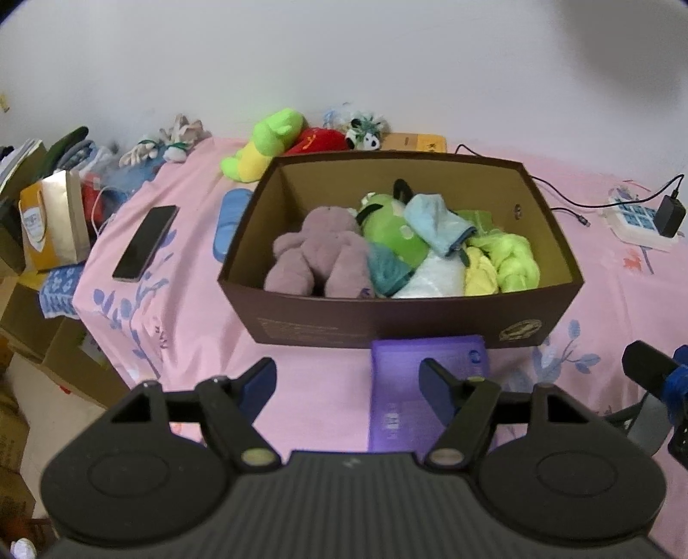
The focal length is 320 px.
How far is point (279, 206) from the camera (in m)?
0.395
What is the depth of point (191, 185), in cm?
54.3
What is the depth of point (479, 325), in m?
0.259
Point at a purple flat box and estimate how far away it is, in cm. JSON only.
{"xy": [398, 387], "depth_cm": 23.9}
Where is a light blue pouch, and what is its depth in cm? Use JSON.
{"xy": [439, 222], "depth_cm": 33.2}
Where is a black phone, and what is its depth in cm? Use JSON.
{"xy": [146, 243], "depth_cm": 46.3}
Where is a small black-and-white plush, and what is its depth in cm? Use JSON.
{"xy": [365, 136], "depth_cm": 52.6}
